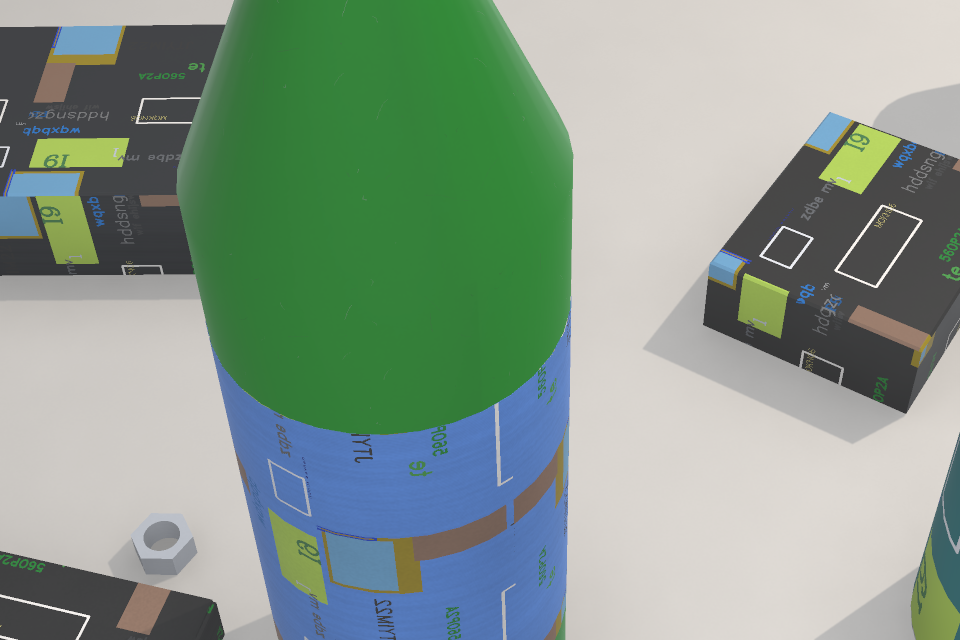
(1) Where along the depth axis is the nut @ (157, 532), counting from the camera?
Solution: 47.1 cm
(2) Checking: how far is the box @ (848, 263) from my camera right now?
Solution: 50.2 cm
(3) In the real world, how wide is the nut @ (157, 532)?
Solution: 1.6 cm
